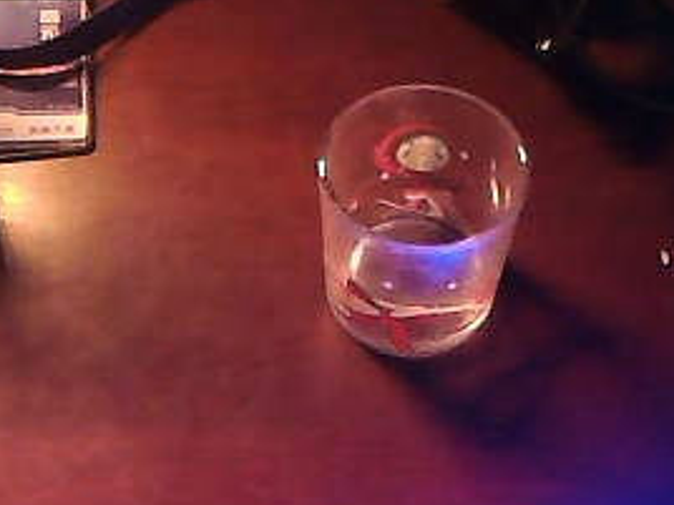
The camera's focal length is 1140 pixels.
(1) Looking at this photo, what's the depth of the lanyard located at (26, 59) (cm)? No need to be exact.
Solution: Roughly 56 cm from the viewpoint.
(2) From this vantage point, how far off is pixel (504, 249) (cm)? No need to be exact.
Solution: About 44 cm from the camera.
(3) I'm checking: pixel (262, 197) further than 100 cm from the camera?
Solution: No.
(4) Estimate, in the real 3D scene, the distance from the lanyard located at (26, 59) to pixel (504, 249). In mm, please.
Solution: It's about 255 mm.
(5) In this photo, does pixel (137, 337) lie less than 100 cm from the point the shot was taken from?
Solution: Yes.
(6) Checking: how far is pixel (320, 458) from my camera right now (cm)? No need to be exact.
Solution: The depth is 47 cm.
